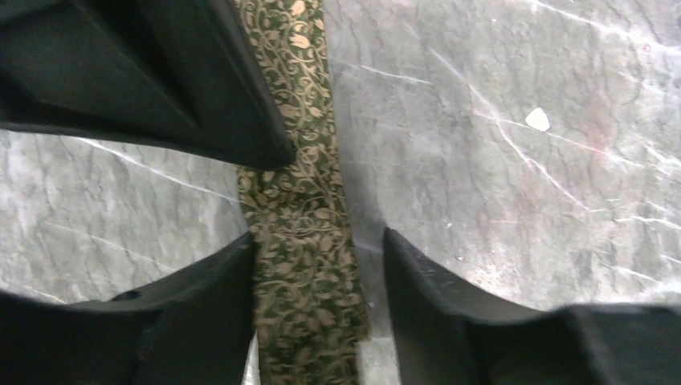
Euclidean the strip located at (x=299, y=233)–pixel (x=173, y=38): 8.0 cm
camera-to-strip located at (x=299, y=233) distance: 13.8 cm
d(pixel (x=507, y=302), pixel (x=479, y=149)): 9.3 cm
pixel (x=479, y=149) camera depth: 15.2 cm
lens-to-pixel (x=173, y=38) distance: 8.6 cm
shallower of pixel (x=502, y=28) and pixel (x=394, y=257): pixel (x=394, y=257)
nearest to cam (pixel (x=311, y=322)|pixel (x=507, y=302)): pixel (x=507, y=302)
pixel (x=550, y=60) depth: 15.0 cm
